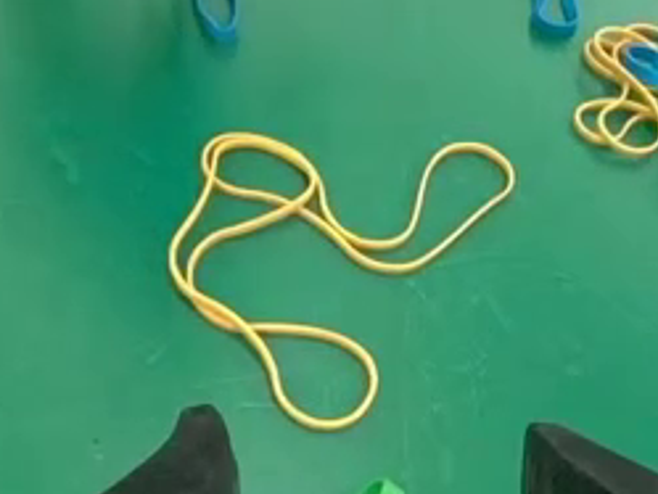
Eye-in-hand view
Which has more distance from the camera: pixel <439, 408> or pixel <651, 204>? -> Pixel <651, 204>.
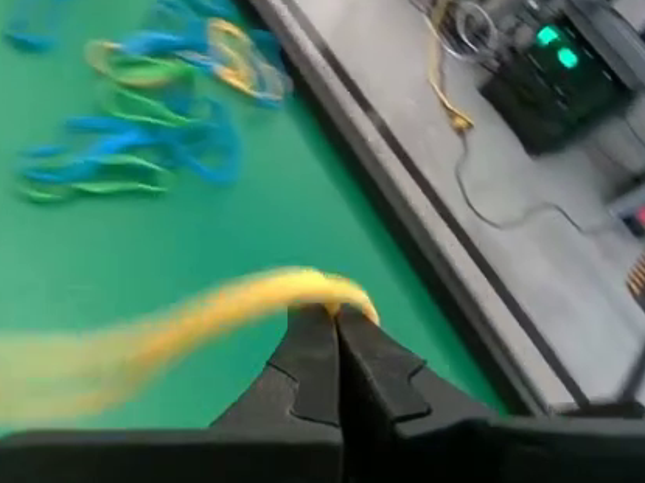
Which has more distance from the camera: pixel <288, 398> or pixel <633, 216>? -> Pixel <633, 216>.
